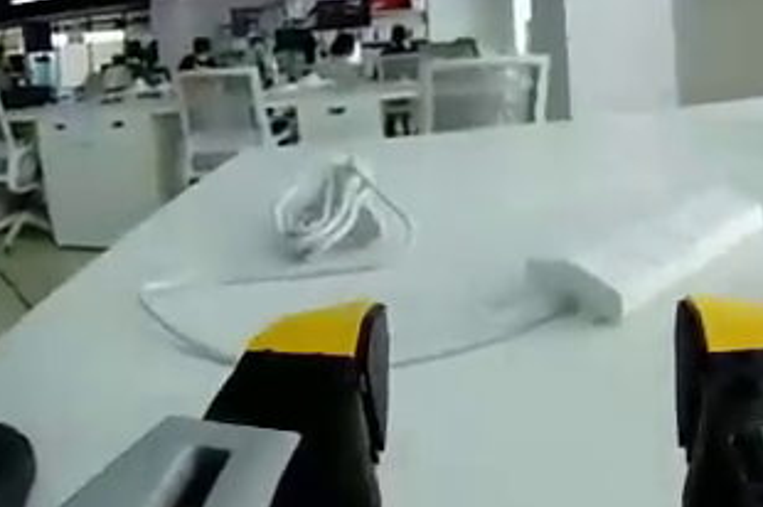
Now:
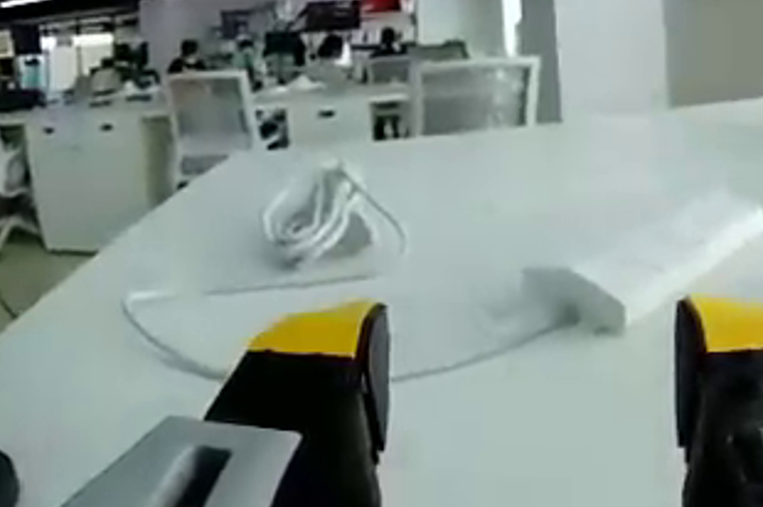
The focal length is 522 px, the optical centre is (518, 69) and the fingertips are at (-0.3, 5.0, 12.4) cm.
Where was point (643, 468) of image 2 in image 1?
[636, 453]
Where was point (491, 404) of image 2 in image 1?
[490, 390]
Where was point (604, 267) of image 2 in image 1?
[603, 259]
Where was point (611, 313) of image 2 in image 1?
[610, 305]
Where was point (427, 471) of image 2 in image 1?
[426, 466]
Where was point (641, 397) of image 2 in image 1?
[639, 387]
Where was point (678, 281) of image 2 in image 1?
[675, 274]
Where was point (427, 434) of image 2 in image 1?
[425, 429]
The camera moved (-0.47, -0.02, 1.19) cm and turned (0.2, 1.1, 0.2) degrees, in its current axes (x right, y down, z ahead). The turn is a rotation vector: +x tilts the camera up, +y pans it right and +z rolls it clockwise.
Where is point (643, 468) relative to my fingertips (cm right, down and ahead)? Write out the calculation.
In image 1: (636, 453)
Lens distortion: too large to triangulate
Depth: about 16.6 cm
Right of the camera: about 5.2 cm
Down from the camera: about 16.7 cm
Offset = (right, down, depth) - fingertips = (5.2, 16.7, 16.6) - (-0.3, 5.0, 12.4) = (5.5, 11.7, 4.2) cm
Is that point where the fingertips would close? no
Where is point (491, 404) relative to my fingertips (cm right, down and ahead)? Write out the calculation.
In image 1: (490, 390)
Lens distortion: too large to triangulate
Depth: about 22.4 cm
Right of the camera: about -1.4 cm
Down from the camera: about 16.9 cm
Offset = (right, down, depth) - fingertips = (-1.4, 16.9, 22.4) - (-0.3, 5.0, 12.4) = (-1.1, 11.9, 10.0) cm
Is that point where the fingertips would close? no
